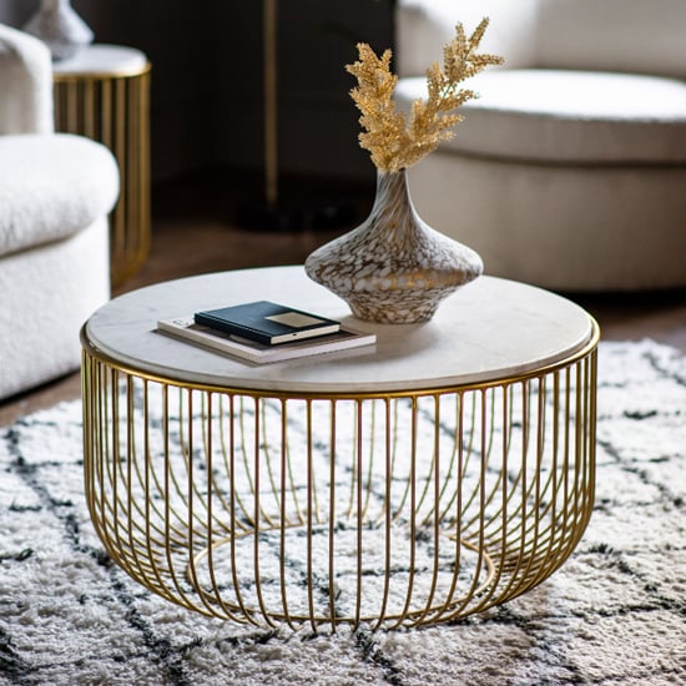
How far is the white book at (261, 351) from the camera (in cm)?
355.0
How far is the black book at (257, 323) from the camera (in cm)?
359.1
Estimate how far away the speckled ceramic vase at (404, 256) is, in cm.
363.2
